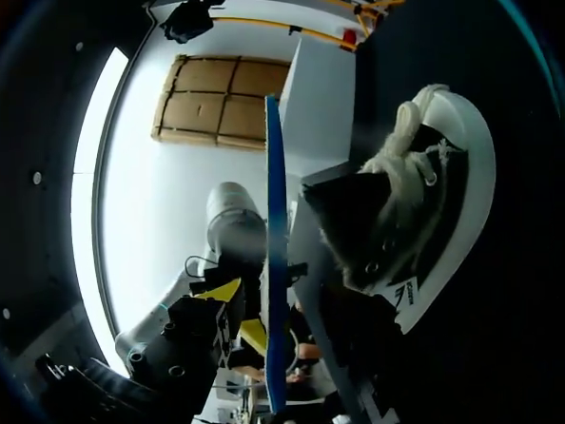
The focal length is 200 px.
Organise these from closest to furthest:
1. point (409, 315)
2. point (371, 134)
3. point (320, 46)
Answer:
1. point (409, 315)
2. point (371, 134)
3. point (320, 46)

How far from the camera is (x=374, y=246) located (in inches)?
4.51

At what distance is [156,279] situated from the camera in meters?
1.491

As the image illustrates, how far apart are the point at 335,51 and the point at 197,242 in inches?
61.58

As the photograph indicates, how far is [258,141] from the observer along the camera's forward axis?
139.0cm

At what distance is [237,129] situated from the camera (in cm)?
137.0

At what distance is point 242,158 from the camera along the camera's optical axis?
58.70 inches

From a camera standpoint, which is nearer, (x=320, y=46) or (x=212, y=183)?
(x=320, y=46)

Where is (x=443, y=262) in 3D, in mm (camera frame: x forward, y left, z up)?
(112, -122, -39)

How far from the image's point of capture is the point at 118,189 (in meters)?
1.388

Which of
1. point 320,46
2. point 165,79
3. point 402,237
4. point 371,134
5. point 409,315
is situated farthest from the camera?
point 165,79

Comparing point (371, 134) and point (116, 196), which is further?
point (116, 196)

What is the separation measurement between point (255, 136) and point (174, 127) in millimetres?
654

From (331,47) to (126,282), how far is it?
2.264 meters

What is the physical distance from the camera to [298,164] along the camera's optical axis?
1.715ft

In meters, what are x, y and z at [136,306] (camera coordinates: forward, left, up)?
(1.465, 1.475, -0.958)

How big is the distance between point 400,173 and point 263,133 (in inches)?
54.99

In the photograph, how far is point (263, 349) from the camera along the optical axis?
12.8cm

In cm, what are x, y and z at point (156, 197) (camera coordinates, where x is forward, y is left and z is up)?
(144.1, 105.1, 12.1)

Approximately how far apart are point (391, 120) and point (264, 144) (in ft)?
4.058

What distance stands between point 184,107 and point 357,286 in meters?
1.671

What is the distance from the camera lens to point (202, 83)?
128.1cm

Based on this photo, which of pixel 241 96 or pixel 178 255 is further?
pixel 178 255
